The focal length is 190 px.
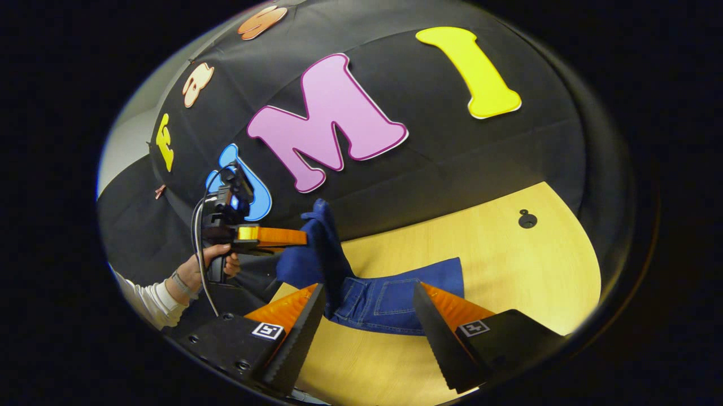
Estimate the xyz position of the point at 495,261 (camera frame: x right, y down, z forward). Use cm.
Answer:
(30.4, 14.0, 31.2)

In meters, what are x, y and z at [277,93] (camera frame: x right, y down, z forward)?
(-0.217, -0.330, 0.335)

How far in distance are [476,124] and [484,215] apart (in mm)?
281

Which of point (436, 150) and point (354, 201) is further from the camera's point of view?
point (354, 201)

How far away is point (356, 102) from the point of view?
33.1 cm

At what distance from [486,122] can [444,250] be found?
0.384 m

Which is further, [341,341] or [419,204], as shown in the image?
[419,204]

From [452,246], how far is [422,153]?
283 mm

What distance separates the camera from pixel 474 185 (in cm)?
41.6

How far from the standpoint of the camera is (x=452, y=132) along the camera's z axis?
0.335m

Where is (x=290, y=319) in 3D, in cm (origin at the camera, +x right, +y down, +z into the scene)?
(-4.5, 7.9, 8.5)

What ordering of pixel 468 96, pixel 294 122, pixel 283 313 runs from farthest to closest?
pixel 294 122, pixel 468 96, pixel 283 313

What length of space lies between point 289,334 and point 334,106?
1.433 ft

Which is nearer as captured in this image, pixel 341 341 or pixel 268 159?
pixel 341 341

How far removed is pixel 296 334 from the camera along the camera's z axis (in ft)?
0.231

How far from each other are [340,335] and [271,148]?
0.605 meters

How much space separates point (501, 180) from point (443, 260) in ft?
0.978

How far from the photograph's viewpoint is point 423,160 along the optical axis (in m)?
0.399

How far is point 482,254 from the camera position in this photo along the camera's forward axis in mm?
349

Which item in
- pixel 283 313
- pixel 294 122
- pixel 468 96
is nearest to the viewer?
pixel 283 313

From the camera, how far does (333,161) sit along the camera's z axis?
0.440 m

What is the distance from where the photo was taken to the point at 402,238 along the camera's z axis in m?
0.569

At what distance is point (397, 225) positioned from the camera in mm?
580
